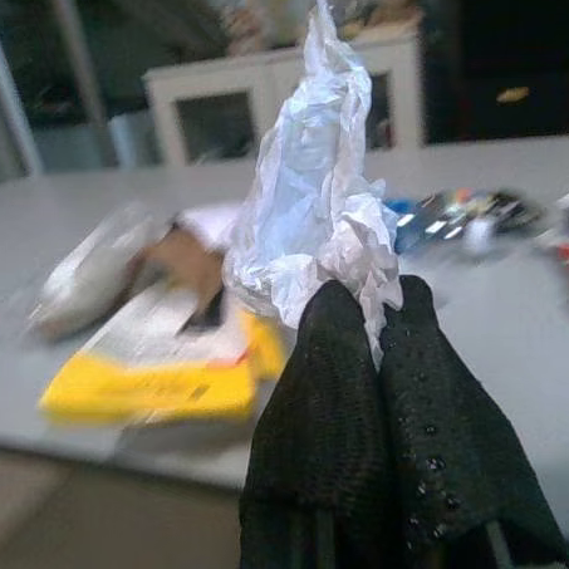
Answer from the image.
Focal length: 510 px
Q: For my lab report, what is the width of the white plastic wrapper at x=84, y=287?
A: 0.049 metres
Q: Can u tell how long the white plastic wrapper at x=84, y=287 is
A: 0.117 metres
